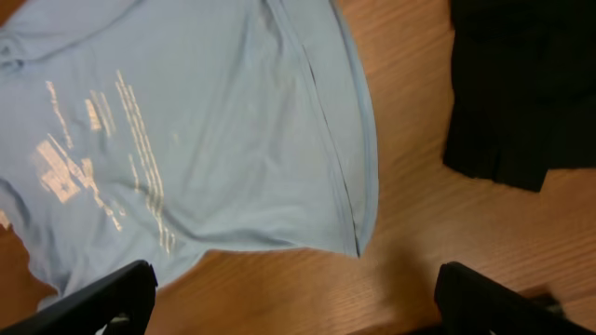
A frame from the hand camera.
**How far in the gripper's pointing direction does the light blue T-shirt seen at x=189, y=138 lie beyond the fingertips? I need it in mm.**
295 mm

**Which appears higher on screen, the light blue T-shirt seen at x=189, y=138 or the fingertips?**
the light blue T-shirt seen at x=189, y=138

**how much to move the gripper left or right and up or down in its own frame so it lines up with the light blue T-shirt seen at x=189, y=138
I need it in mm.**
left 138 mm, then down 57 mm

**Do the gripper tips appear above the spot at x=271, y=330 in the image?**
yes

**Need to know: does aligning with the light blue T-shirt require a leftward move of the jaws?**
yes

